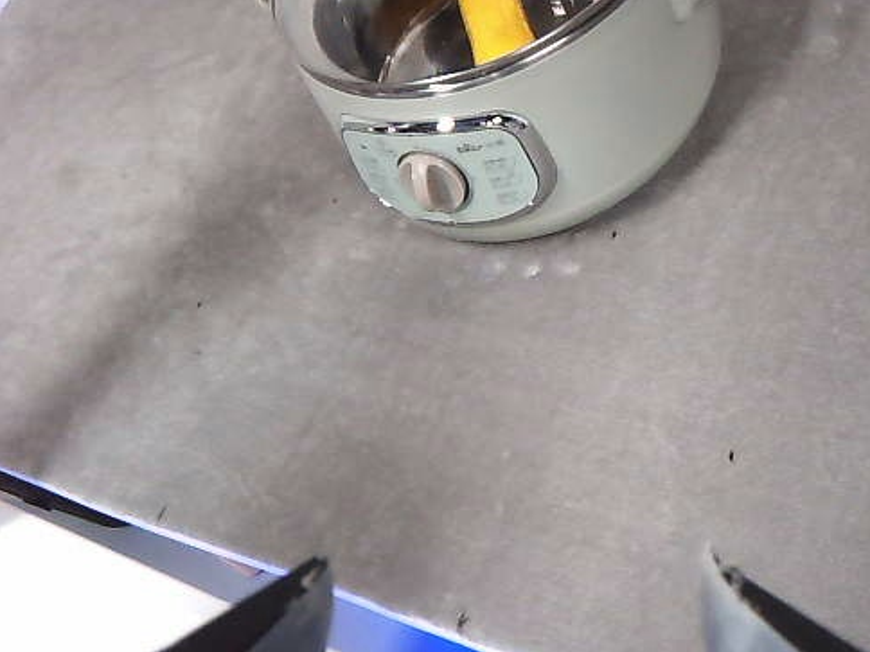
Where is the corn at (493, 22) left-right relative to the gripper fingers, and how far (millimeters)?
21 mm to the left.
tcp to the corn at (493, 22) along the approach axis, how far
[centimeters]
42.7 cm.
